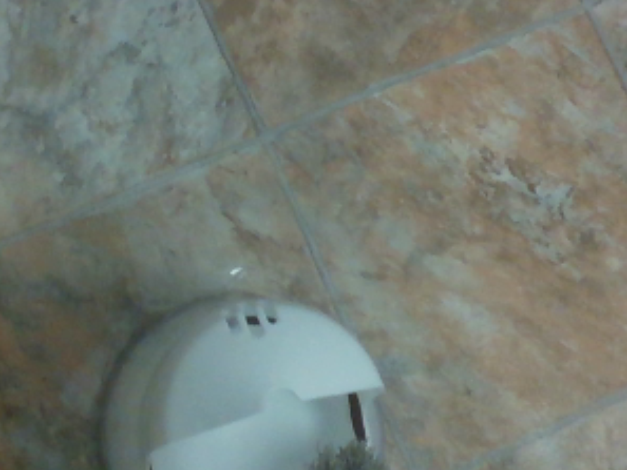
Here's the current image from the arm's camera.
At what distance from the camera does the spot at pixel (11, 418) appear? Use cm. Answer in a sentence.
Looking through the camera, the spot at pixel (11, 418) is about 56.6 cm away.
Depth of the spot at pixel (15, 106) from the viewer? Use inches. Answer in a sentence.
The estimated depth of the spot at pixel (15, 106) from the camera is 23.5 in.
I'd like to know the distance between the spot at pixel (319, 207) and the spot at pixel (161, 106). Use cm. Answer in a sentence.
The Euclidean distance from the spot at pixel (319, 207) to the spot at pixel (161, 106) measures 9.0 cm.
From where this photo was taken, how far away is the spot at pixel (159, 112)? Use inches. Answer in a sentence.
Looking through the camera, the spot at pixel (159, 112) is about 23.9 in away.
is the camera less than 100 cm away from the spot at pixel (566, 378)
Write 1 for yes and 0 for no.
1
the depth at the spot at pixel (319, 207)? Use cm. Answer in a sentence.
The spot at pixel (319, 207) sits 60.7 cm from the camera.
